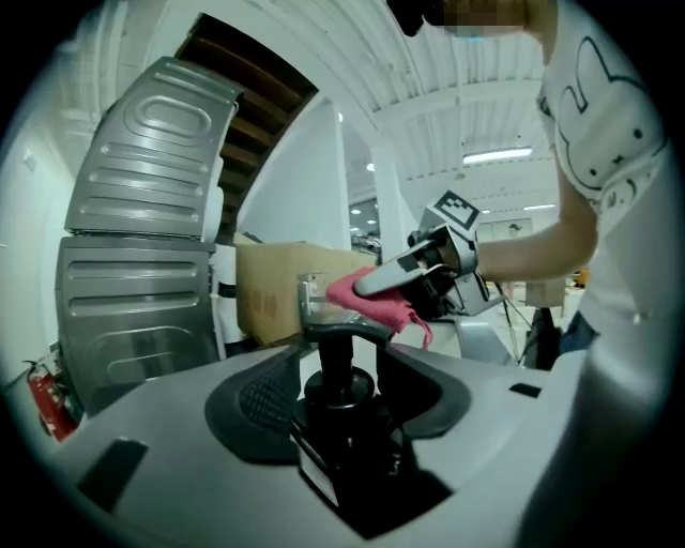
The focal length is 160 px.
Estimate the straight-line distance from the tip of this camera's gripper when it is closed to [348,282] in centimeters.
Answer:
9.5

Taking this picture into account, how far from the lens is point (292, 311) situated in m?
0.52

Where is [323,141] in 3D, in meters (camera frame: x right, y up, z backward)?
(-0.144, 1.123, -1.202)

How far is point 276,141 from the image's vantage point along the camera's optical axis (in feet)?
4.43

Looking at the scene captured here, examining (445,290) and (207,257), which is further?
(207,257)

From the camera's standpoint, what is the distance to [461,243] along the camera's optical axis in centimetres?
14.9

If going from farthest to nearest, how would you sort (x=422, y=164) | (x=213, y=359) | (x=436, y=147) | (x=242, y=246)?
(x=422, y=164) > (x=436, y=147) > (x=242, y=246) > (x=213, y=359)

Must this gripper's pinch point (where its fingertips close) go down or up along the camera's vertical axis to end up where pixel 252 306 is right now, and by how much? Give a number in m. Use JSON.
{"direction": "down", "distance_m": 0.105}

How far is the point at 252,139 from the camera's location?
1.22 m

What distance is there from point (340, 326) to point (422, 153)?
10.558 ft

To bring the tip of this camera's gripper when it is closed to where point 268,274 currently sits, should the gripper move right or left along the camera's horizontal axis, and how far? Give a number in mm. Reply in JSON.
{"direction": "left", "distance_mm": 268}

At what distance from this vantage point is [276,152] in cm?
149.3

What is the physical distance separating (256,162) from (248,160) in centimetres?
9.4

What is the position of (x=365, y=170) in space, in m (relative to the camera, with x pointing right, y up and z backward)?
(0.524, 2.032, -3.008)

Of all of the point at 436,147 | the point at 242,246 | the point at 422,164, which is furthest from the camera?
the point at 422,164

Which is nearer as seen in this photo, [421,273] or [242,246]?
[421,273]

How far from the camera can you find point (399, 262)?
0.553ft

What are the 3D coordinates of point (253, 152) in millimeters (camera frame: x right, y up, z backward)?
(-948, 1273, -1406)

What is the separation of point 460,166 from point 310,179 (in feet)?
9.48

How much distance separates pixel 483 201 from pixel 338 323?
5.17 m

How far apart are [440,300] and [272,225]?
1690 mm

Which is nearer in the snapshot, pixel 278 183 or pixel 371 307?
pixel 371 307

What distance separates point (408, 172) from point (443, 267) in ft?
11.43

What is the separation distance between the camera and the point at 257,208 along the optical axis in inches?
69.23

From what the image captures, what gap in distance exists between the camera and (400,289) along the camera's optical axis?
0.19 m

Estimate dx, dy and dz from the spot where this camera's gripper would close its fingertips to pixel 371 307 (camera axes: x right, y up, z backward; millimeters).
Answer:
(26, 12, -59)

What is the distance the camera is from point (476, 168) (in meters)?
2.20
